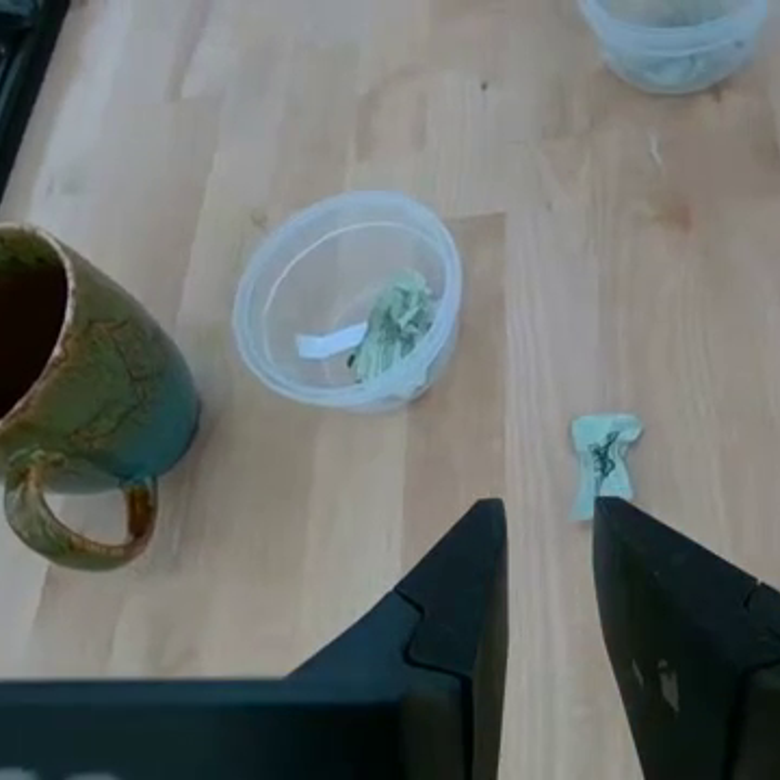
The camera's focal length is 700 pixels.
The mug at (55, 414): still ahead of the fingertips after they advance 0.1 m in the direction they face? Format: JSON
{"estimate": true}
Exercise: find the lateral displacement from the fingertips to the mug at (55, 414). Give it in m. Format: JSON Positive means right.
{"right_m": -0.170}
